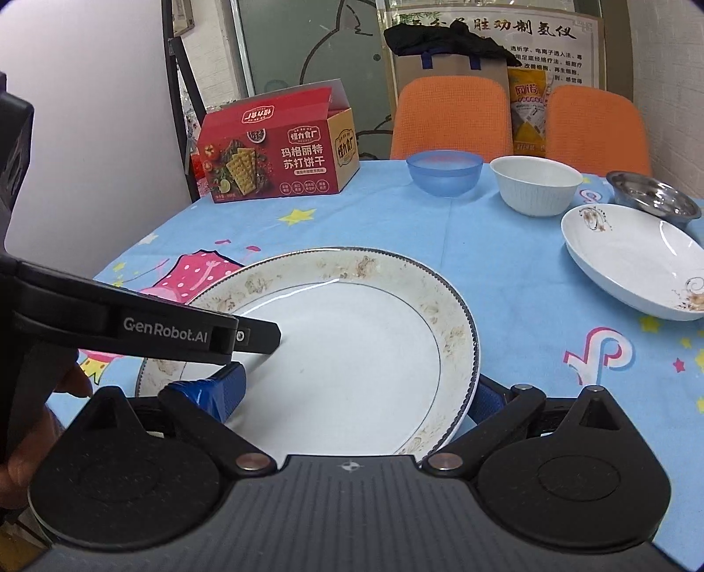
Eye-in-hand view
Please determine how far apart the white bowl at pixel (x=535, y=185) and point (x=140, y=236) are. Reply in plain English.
Straight-line distance, the white bowl at pixel (x=535, y=185) to point (x=140, y=236): 0.754 meters.
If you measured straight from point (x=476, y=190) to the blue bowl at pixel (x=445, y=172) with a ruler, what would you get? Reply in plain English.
Straight-line distance, point (x=476, y=190) to the blue bowl at pixel (x=445, y=172): 0.075 meters.
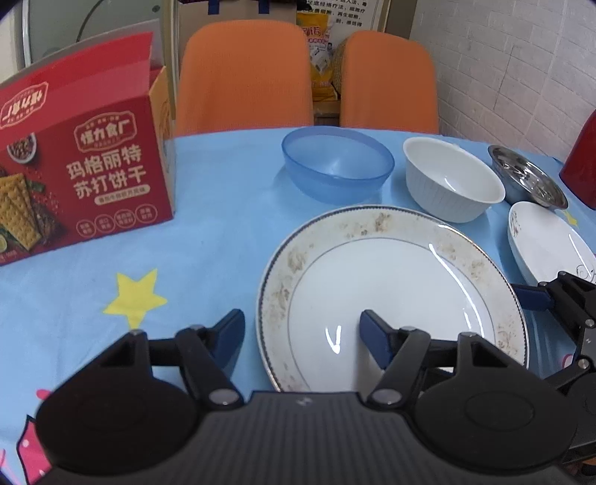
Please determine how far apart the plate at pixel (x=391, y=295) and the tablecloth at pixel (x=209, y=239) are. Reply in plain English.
Straight-line distance, the plate at pixel (x=391, y=295) to the tablecloth at pixel (x=209, y=239): 0.141 meters.
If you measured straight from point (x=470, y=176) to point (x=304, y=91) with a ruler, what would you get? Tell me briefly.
Straight-line distance, point (x=470, y=176) to point (x=304, y=91): 0.546 meters.
